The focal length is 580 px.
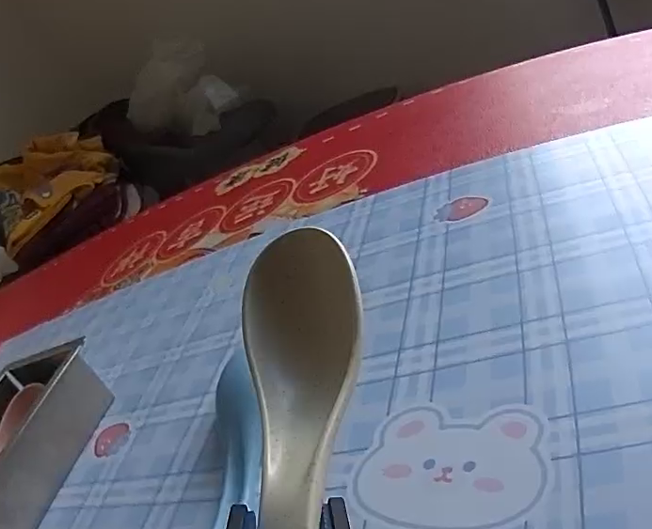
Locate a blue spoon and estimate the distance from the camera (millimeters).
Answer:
(233,421), 222 millimeters

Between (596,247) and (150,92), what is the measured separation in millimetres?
1063

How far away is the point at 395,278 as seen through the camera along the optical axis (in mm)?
279

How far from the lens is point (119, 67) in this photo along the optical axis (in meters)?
1.320

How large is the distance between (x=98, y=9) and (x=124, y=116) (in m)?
0.327

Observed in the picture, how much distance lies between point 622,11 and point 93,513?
120.8 centimetres

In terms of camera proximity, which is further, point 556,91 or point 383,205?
point 556,91

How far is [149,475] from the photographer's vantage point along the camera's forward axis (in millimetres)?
238

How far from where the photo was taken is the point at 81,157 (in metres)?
1.040

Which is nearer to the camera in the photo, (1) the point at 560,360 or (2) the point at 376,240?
(1) the point at 560,360

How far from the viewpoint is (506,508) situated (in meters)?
0.147

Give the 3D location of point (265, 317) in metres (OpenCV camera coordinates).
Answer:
(-0.016, 0.014, 0.155)

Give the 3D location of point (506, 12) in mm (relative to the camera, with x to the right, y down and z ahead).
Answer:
(370, -533, 1083)

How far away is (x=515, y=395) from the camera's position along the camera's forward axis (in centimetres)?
18.3

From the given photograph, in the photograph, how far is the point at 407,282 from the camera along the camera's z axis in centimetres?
27.2

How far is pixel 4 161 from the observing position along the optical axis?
1079 mm

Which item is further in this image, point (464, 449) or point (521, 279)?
point (521, 279)

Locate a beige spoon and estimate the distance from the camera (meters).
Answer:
(298, 346), 0.146 meters

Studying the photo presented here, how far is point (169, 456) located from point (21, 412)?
0.120 metres
